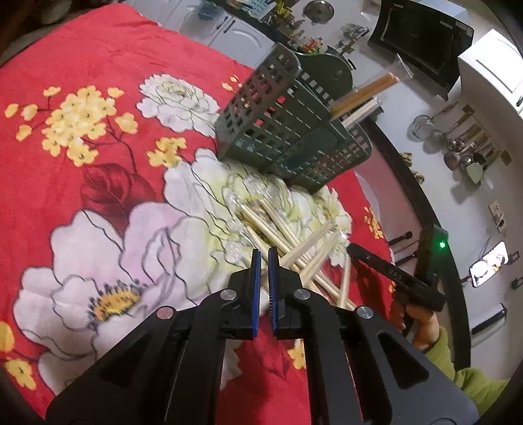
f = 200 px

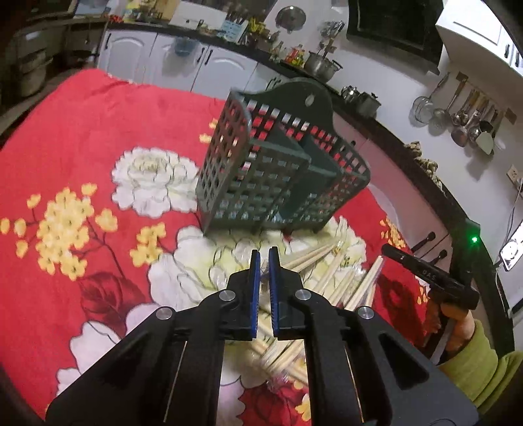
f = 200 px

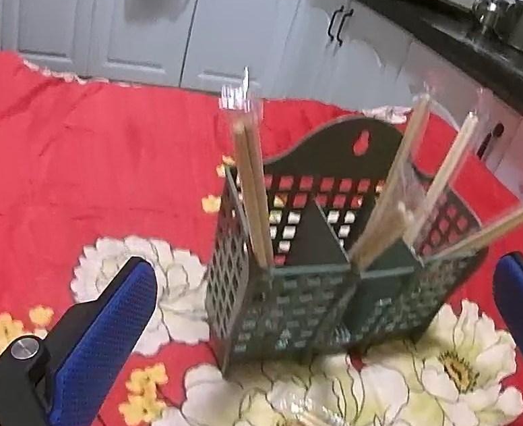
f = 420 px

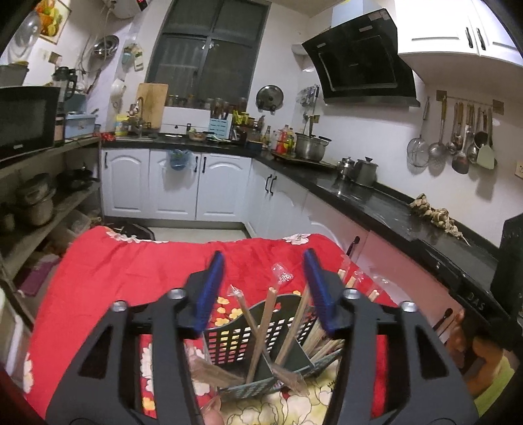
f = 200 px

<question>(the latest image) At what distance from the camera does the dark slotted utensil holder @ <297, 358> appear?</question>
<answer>19.9 cm</answer>
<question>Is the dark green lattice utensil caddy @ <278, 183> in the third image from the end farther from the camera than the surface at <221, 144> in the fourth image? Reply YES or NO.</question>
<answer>NO</answer>
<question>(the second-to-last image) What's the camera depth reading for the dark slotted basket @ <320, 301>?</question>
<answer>24.6 cm</answer>
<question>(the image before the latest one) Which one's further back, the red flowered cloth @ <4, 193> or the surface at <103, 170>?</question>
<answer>The surface at <103, 170></answer>
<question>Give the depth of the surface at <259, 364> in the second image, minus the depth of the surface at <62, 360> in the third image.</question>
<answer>4.9 cm</answer>
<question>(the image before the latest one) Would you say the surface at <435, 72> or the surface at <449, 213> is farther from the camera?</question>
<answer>The surface at <435, 72></answer>
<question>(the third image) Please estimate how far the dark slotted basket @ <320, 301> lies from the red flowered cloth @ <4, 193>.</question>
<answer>29.2 cm</answer>
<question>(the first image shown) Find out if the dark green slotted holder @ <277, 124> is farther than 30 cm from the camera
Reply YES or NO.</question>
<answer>NO</answer>
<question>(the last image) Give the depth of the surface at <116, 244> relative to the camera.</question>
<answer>42.0 cm</answer>
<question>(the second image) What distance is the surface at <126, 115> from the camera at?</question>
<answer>25.1 cm</answer>
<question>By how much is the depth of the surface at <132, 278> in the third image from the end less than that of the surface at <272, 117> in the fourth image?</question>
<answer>193.4 cm</answer>
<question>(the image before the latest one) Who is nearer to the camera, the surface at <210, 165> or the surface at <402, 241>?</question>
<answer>The surface at <402, 241></answer>
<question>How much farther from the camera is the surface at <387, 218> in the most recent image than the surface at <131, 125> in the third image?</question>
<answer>8.8 cm</answer>
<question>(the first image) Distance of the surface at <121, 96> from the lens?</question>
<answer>13.8 cm</answer>
